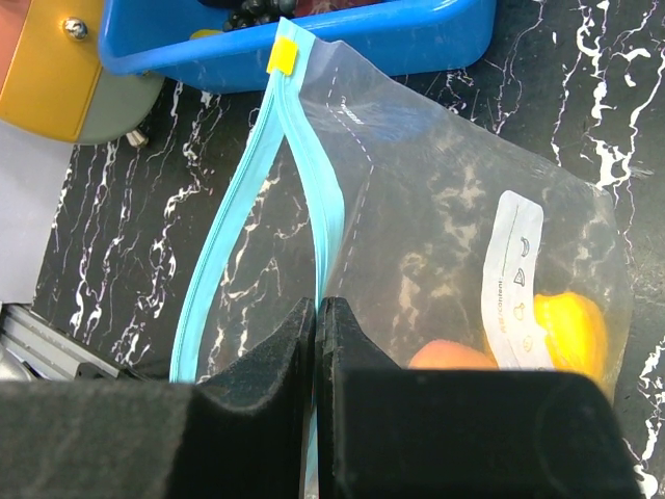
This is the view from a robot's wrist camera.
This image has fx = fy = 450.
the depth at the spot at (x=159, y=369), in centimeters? 52.5
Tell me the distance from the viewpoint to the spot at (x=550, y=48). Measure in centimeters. 35.7
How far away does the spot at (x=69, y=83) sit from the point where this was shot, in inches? 18.8
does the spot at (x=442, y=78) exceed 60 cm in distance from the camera No.
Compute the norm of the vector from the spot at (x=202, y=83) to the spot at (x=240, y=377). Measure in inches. 18.7
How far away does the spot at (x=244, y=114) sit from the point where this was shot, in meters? 0.516
